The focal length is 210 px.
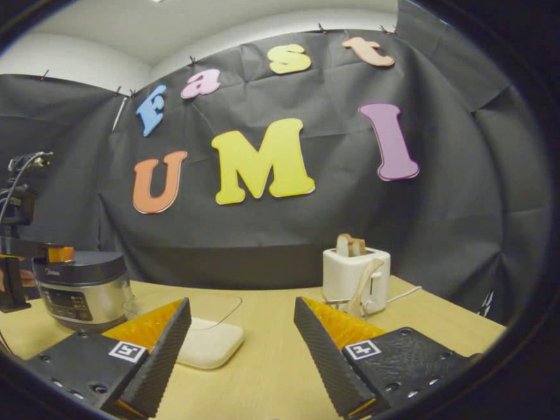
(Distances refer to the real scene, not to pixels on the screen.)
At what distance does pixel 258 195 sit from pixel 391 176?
45.0cm

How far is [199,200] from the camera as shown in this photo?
76.6 cm

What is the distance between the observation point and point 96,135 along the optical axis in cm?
86.7

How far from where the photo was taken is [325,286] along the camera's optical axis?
1.896 feet

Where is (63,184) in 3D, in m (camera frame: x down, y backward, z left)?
(-0.202, -0.692, 1.155)

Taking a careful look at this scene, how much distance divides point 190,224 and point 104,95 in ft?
4.225

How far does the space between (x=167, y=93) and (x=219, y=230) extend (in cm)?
96.2

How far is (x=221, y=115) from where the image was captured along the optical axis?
793 mm

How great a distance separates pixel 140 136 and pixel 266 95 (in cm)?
72.9

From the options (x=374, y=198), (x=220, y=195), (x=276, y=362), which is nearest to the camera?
(x=276, y=362)

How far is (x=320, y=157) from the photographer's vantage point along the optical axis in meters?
0.674

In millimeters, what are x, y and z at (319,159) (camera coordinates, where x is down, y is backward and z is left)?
(-189, -674, -135)

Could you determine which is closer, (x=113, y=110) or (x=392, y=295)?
(x=392, y=295)

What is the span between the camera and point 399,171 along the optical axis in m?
0.599

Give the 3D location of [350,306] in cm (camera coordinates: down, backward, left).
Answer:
(20.3, -35.4, -14.5)

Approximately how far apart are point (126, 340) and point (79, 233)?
122.5cm

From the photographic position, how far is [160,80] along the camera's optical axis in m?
0.969

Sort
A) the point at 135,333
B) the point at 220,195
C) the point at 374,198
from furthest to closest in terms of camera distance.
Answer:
the point at 220,195 → the point at 374,198 → the point at 135,333

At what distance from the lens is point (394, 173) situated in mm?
604

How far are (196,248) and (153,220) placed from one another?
271 mm

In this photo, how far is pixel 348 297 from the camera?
411mm

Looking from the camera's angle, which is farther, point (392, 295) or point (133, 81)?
point (133, 81)

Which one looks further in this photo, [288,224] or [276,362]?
[288,224]
